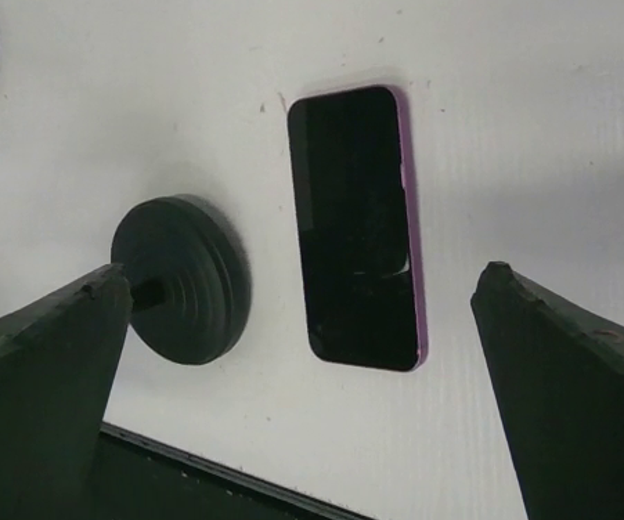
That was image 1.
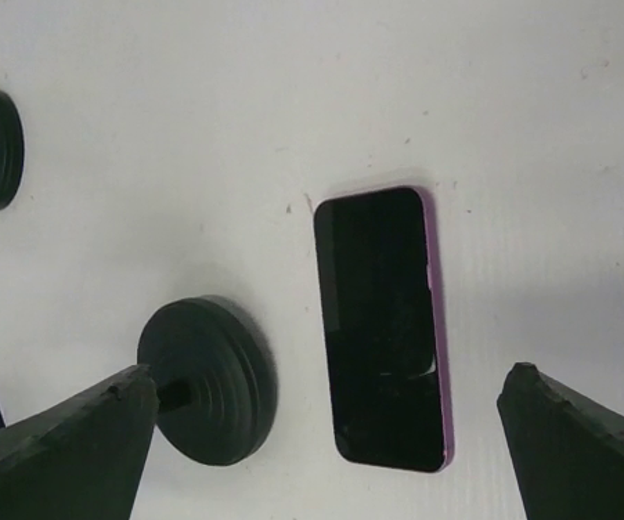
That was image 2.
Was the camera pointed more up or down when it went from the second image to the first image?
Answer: down
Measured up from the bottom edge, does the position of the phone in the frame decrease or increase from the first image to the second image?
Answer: decrease
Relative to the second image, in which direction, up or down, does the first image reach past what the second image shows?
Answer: down
